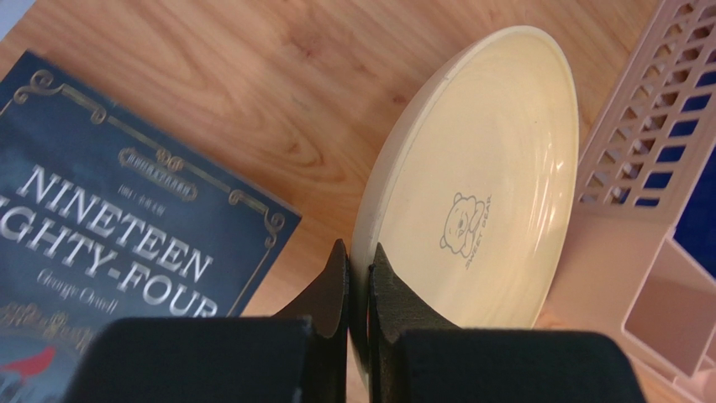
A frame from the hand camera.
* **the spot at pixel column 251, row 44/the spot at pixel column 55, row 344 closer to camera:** the spot at pixel column 55, row 344
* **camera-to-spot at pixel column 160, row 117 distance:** 0.194 metres
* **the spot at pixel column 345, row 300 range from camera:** 0.087 metres
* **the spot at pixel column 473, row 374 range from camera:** 0.031 metres
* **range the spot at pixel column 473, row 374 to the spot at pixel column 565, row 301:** 0.249 metres
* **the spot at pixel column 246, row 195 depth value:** 0.192 metres
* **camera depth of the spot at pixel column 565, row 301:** 0.240 metres
